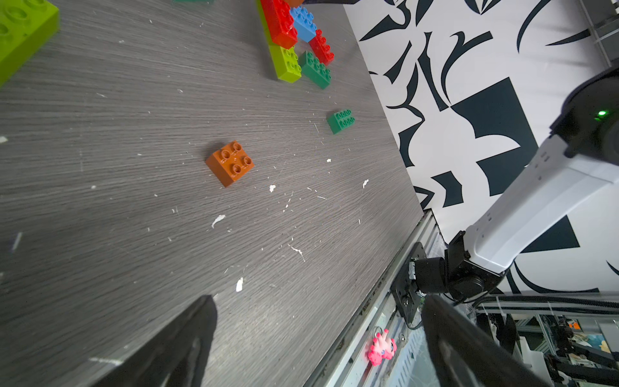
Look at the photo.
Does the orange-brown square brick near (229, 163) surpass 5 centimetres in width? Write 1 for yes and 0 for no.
0
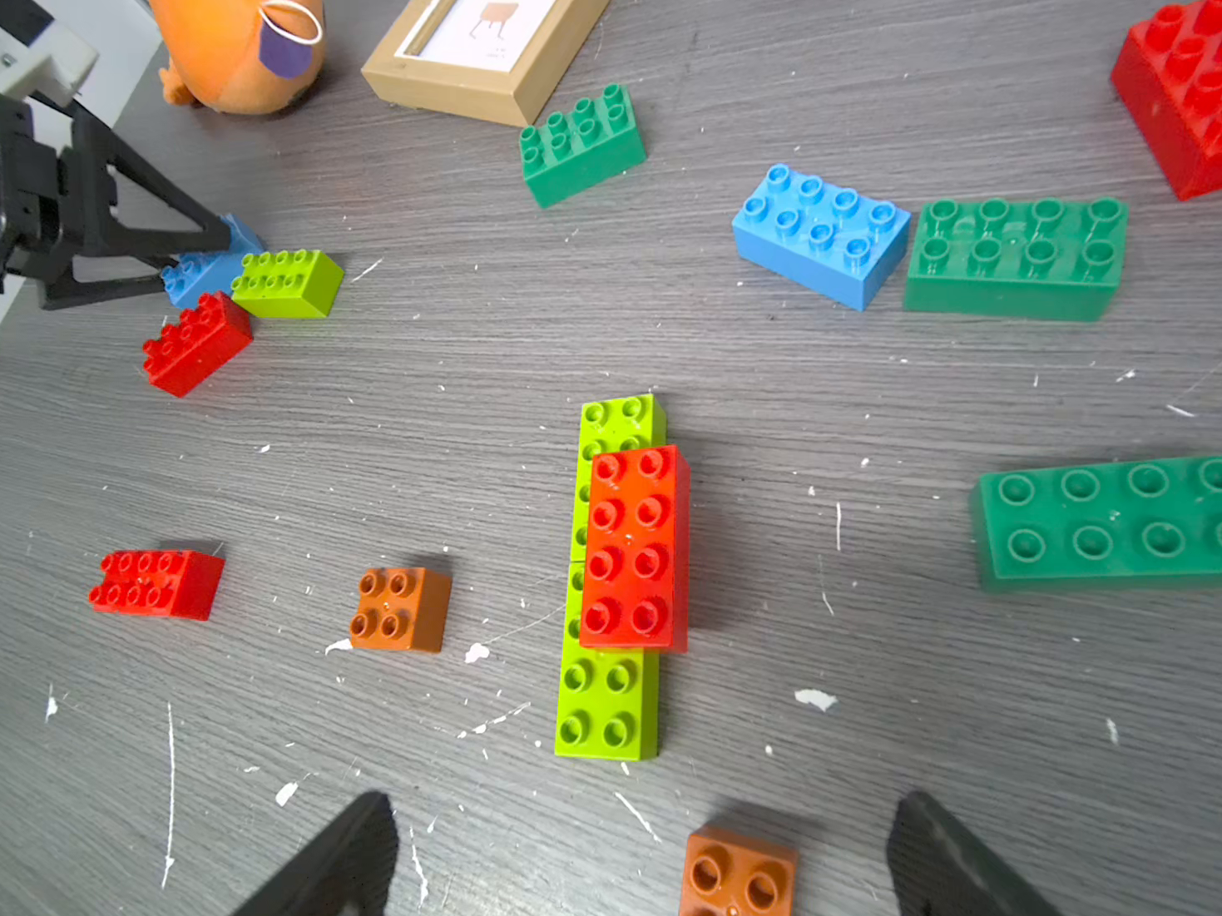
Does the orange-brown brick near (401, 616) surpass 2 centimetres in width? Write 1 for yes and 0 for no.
1
